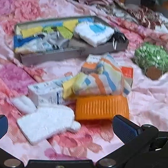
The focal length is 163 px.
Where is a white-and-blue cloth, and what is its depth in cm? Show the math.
Location: (94, 32)
Edge pixels: (78, 24), (108, 40)
Apparent span = √((108 - 78)² + (40 - 24)²) = 34 px
Actual span ≈ 9.8 cm
Depth = focal length × actual span / apparent span = 163 × 9.8 / 34 = 47.0 cm
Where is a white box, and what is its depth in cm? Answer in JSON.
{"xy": [45, 93], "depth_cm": 28.9}
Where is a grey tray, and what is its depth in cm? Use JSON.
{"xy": [49, 57], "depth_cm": 44.1}
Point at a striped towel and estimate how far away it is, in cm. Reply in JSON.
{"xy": [98, 79], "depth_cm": 29.2}
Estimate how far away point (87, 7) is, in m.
0.727
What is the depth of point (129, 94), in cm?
36.7
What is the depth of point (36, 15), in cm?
68.6
